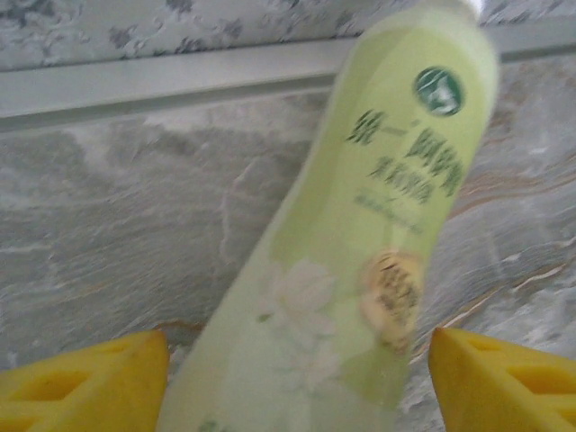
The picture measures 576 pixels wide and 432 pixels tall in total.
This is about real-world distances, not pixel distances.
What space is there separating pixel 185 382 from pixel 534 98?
24.4 centimetres

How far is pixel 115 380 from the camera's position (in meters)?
0.068

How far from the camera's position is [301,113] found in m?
0.171

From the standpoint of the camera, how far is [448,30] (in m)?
0.120

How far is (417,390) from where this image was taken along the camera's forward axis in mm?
155

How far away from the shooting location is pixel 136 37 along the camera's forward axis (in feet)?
0.520

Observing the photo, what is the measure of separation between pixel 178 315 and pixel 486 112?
0.446 feet

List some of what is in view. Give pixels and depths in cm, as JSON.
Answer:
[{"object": "green bottle", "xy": [360, 234], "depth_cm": 9.7}]

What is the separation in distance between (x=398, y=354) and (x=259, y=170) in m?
0.097

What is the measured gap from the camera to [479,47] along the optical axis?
0.121m

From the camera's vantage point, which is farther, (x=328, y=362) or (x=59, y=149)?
(x=59, y=149)

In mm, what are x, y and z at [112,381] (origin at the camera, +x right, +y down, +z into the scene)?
(-35, 32, 67)

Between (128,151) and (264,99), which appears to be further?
(264,99)

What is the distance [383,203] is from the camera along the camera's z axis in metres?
0.102

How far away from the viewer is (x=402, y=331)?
0.094 m

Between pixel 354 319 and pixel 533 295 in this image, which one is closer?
pixel 354 319

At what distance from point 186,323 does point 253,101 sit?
0.338 ft

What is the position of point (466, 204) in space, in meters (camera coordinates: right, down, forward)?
(0.091, -0.006, 0.184)
